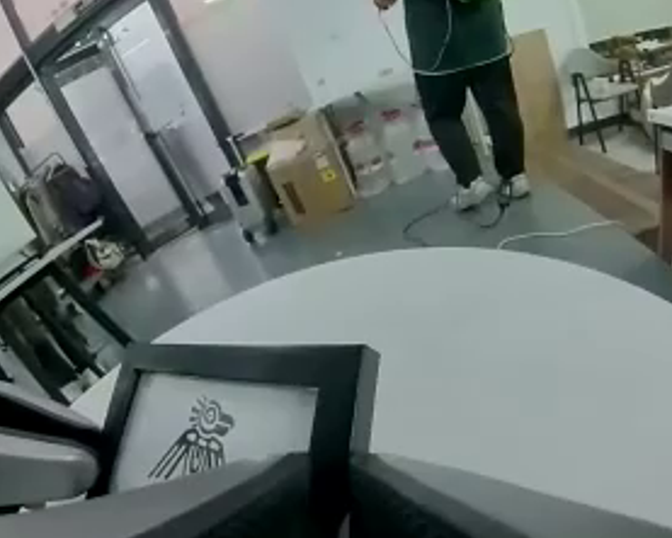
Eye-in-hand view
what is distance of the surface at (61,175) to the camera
Approximately 3179 mm.
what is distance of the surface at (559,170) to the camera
Approximately 2074 mm.
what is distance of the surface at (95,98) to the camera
Approximately 3276 mm.
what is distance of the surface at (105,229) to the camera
Approximately 3622 mm.
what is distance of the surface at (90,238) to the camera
Approximately 3490 mm.
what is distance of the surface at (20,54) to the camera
Approximately 2915 mm.
